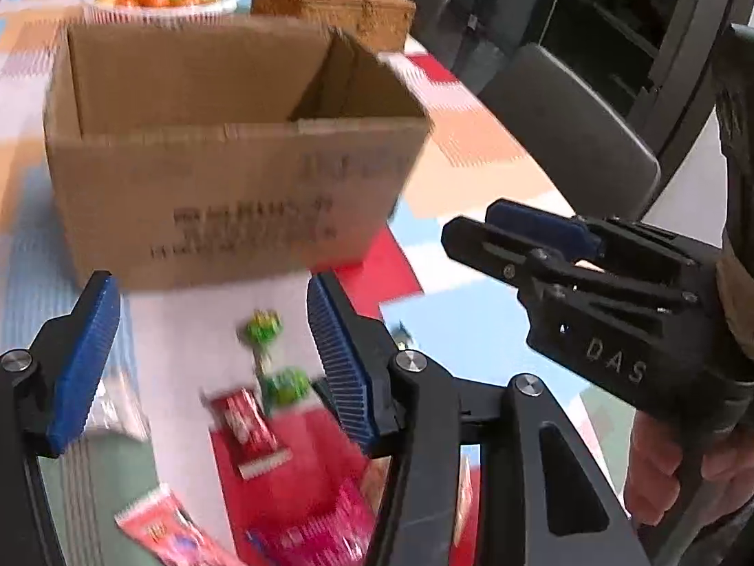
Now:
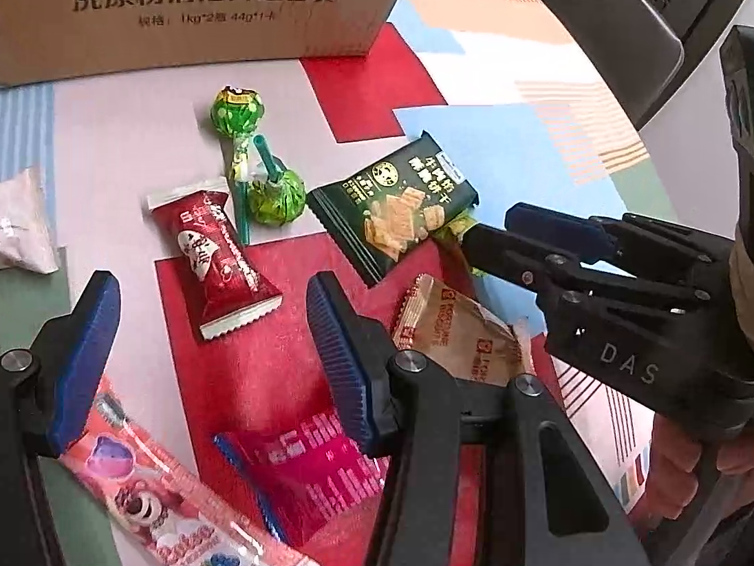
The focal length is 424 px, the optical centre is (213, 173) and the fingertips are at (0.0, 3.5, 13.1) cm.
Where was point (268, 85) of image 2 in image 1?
[287, 297]
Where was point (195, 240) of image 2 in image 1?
[237, 418]
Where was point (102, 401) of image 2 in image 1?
[179, 516]
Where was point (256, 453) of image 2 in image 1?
[275, 543]
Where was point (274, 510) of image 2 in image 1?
out of view
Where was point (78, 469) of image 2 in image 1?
[162, 553]
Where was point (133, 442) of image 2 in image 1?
[198, 537]
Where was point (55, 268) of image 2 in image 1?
[143, 434]
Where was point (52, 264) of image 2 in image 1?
[141, 431]
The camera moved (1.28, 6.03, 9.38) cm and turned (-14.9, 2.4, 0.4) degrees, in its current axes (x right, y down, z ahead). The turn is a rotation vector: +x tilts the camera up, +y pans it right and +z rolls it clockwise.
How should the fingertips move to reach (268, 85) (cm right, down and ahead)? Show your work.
Match in image 1: (287, 297)
Lens distortion: too large to triangulate
Depth: about 23.2 cm
Right of the camera = (x - centre x) * depth / focal length = (268 - 213) * 23.2 / 424 = 3.0 cm
Down from the camera = (y - centre y) * depth / focal length = (85 - 173) * 23.2 / 424 = -4.8 cm
Offset = (right, down, depth) - fingertips = (3.0, -4.8, 23.2) - (0.0, 3.5, 13.1) = (3.0, -8.3, 10.1) cm
Between the fingers? no
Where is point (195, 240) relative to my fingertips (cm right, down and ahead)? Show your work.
Match in image 1: (237, 418)
Lens distortion: too large to triangulate
Depth: about 16.0 cm
Right of the camera = (x - centre x) * depth / focal length = (195 - 213) * 16.0 / 424 = -0.7 cm
Down from the camera = (y - centre y) * depth / focal length = (240 - 173) * 16.0 / 424 = 2.5 cm
Offset = (right, down, depth) - fingertips = (-0.7, 2.5, 16.0) - (0.0, 3.5, 13.1) = (-0.7, -1.0, 2.9) cm
Between the fingers? no
